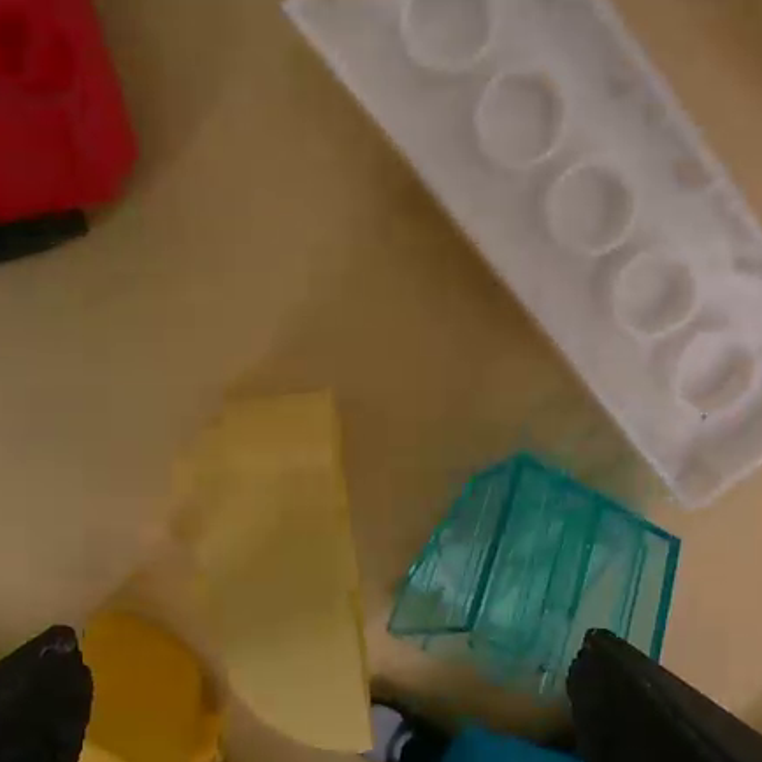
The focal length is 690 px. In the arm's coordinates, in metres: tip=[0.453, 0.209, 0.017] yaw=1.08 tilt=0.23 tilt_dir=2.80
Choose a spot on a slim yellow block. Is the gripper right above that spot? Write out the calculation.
Slim yellow block: pixel (281, 580)
Where the gripper would land: (326, 656)
Error right in the picture ≈ -0.006 m
Error up in the picture ≈ 0.011 m
Picture right, in the arm's axes = (cos(yaw), sin(yaw)) = (cos(1.08), sin(1.08)) = (0.471, 0.882)
Picture up, in the arm's axes = (-sin(yaw), cos(yaw)) = (-0.882, 0.471)
Move = error right × picture right + error up × picture up = -0.006 × (0.471, 0.882) + 0.011 × (-0.882, 0.471) = (-0.013, 0.000) m
New position = tip + move = (0.453, 0.209) + (-0.013, 0.000) = (0.440, 0.209) m
Distance to move = √((-0.013)² + 0.000²) = 0.013 m
Lined up (within 0.02 m)? 0.013 < 0.02, so yes
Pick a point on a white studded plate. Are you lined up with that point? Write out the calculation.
White studded plate: pixel (589, 211)
Where the gripper would land: (326, 656)
Error right in the picture ≈ 0.038 m
Error up in the picture ≈ 0.061 m
Picture right, in the arm's axes = (cos(yaw), sin(yaw)) = (cos(1.08), sin(1.08)) = (0.471, 0.882)
Picture up, in the arm's axes = (-sin(yaw), cos(yaw)) = (-0.882, 0.471)
Move = error right × picture right + error up × picture up = 0.038 × (0.471, 0.882) + 0.061 × (-0.882, 0.471) = (-0.036, 0.062) m
New position = tip + move = (0.453, 0.209) + (-0.036, 0.062) = (0.417, 0.271) m
Distance to move = √((-0.036)² + 0.062²) = 0.072 m
Lined up (within 0.02 m)? 0.072 ≥ 0.02, so no
